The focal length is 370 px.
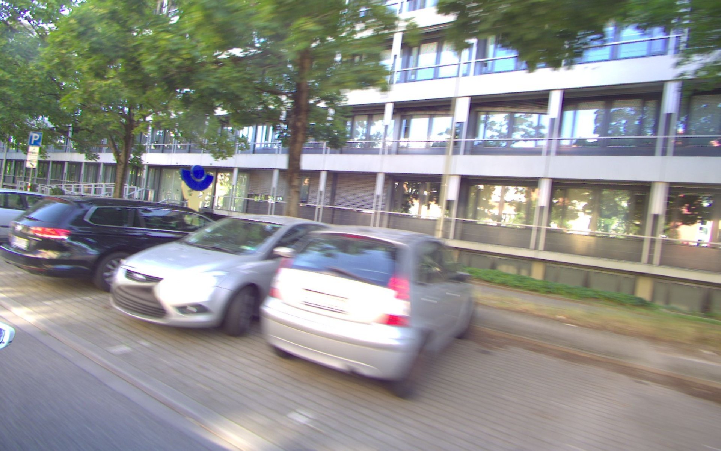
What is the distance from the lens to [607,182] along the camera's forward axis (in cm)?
1501

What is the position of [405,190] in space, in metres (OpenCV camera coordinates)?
(2.58, -2.58, 21.85)

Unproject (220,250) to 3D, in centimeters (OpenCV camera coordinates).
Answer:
(-190, 19, 497)

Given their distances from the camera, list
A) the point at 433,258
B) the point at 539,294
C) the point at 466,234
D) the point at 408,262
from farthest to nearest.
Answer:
the point at 466,234 → the point at 539,294 → the point at 433,258 → the point at 408,262

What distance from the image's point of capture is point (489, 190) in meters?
17.9

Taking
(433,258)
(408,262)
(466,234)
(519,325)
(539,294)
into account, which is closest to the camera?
(408,262)

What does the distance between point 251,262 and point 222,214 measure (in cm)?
2231

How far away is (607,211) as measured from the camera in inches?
598

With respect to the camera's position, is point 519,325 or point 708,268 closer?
point 519,325

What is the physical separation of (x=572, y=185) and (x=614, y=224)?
2.19 meters

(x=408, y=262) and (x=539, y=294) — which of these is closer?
(x=408, y=262)

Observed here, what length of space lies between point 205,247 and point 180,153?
29130 millimetres

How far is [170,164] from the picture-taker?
1139 inches

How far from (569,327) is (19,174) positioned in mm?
64696

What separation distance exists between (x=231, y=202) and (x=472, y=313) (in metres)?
22.4

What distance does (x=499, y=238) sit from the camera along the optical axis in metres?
17.0

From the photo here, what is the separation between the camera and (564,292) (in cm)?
1099

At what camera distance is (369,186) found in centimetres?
2093

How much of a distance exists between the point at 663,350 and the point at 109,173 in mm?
45948

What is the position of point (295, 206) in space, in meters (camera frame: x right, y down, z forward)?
(-2.06, -0.88, 11.48)

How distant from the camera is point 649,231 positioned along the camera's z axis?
13.4 meters

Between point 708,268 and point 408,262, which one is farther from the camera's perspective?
point 708,268

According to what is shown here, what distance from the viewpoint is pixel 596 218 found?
50.3 feet
